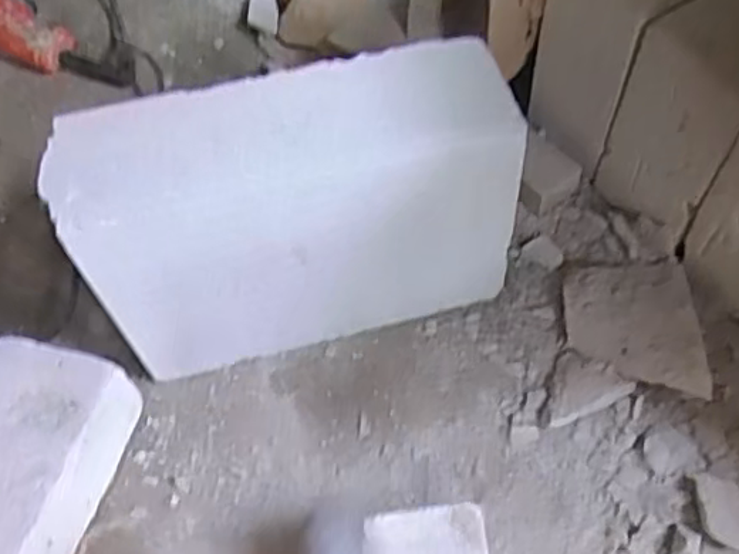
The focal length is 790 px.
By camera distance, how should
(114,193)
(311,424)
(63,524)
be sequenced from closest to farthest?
(114,193) → (63,524) → (311,424)

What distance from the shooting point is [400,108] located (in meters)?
0.51

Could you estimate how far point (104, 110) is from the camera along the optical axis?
1.741 ft

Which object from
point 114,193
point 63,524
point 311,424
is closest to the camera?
point 114,193

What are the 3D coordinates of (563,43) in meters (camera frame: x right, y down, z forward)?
(0.162, -0.195, 0.657)

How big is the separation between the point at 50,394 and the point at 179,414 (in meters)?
0.10

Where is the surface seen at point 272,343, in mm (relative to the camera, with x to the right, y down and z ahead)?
(-74, 50, 610)

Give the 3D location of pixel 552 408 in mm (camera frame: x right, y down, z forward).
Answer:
(138, 99, 593)

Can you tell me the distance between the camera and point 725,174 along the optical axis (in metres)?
0.56

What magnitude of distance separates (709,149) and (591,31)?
13.3 cm

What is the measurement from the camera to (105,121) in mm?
519

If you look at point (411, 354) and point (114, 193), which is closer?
point (114, 193)

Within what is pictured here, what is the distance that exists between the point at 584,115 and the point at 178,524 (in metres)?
0.46

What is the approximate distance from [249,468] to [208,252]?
17.9cm

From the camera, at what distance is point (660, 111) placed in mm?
590

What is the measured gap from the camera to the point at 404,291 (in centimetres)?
60.9

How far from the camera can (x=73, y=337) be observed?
2.108 ft

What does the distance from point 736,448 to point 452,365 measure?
221 millimetres

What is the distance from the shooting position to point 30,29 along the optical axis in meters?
0.81

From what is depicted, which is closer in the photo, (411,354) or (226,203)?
(226,203)

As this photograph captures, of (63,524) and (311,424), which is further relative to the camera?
(311,424)

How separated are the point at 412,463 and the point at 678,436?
0.657ft

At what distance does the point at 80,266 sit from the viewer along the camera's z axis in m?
0.49
